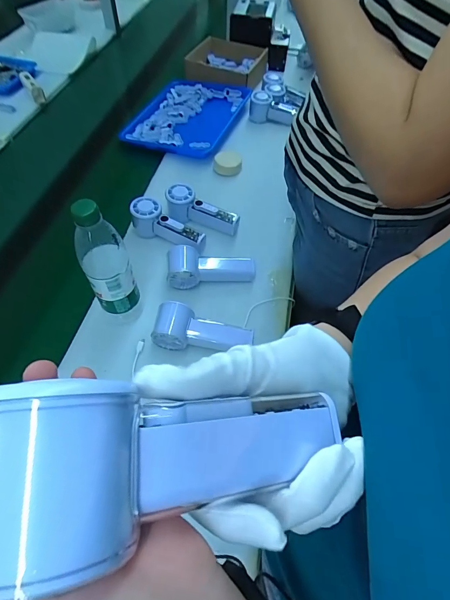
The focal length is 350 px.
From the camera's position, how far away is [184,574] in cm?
12.3

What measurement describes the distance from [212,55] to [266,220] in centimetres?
70.1

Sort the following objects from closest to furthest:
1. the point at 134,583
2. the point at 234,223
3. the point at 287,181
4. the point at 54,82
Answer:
1. the point at 134,583
2. the point at 287,181
3. the point at 234,223
4. the point at 54,82

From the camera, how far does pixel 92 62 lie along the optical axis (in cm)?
124.6

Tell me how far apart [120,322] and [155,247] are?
0.176 metres

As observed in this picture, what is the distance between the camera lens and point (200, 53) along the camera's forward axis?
115.9 cm

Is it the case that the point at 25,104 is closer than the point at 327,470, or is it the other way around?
the point at 327,470

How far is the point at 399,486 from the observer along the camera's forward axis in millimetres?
155

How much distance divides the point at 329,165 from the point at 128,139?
0.626 meters

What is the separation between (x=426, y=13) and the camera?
0.988ft

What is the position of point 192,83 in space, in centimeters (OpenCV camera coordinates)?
(-9.6, -63.6, 103.6)

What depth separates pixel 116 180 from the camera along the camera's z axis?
39.98 inches

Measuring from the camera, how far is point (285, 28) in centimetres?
110.4

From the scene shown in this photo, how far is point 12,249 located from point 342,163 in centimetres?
104.8

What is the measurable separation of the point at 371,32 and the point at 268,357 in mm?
325

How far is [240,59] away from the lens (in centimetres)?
109.1

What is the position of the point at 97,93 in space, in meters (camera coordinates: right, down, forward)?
(-0.488, -0.791, 1.348)

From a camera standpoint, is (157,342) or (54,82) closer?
(157,342)

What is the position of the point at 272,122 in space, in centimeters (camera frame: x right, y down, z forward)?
(12.7, -48.0, 95.1)

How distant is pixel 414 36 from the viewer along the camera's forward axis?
31.6 cm

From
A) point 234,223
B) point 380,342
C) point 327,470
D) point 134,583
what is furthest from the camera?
point 234,223

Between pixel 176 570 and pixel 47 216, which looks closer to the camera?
pixel 176 570

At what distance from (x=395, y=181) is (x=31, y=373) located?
1.024 feet
